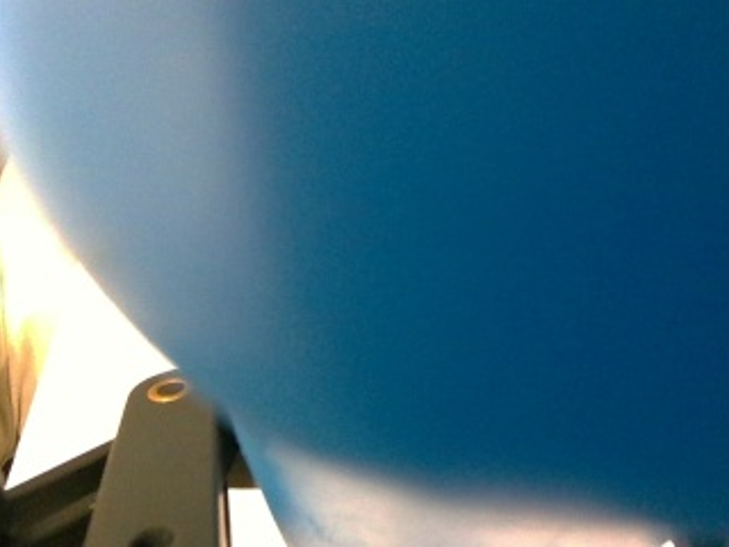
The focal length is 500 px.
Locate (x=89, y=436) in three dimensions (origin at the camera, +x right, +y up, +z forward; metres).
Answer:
(-0.091, -0.054, 0.165)

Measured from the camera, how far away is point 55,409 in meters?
0.17

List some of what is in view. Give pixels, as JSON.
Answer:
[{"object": "bottle", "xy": [534, 249]}]

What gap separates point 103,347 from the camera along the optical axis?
7.33 inches

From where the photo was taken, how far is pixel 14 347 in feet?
1.11

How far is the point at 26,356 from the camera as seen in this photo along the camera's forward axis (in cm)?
34.2

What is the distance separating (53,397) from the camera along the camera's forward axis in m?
0.17

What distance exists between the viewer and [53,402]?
174 millimetres

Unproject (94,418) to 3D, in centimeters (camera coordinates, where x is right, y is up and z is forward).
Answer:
(-9.1, -4.9, 16.9)

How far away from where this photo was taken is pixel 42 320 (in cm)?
35.0

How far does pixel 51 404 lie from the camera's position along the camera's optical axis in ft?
0.57
